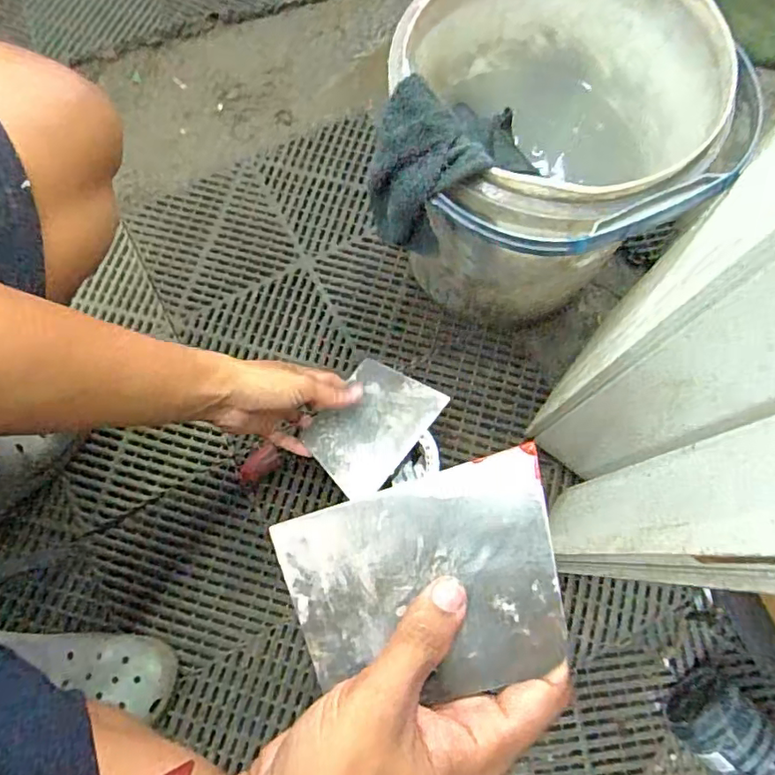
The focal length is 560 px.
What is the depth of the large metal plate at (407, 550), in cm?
26.9
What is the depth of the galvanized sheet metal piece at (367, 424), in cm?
58.2
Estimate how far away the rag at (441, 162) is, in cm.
48.1
